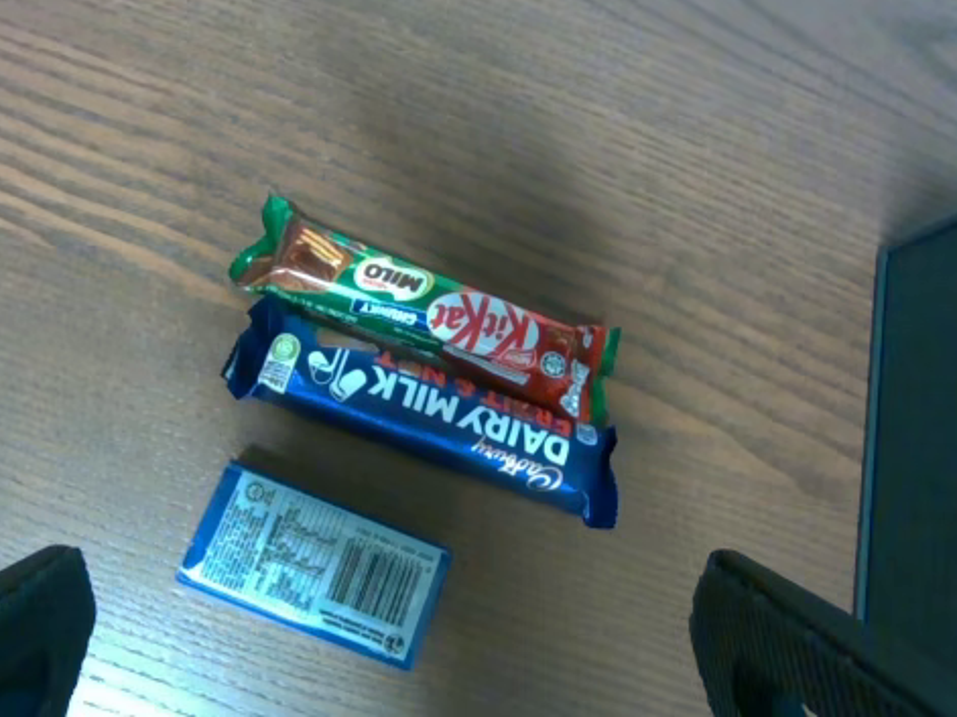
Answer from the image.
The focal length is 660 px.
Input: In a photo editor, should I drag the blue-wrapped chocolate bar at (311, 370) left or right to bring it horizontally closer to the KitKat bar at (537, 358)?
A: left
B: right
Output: B
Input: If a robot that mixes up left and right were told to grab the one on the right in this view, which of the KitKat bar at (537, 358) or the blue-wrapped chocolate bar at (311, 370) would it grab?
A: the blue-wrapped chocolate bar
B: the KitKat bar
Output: A
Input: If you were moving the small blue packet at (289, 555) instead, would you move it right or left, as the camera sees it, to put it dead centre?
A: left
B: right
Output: B
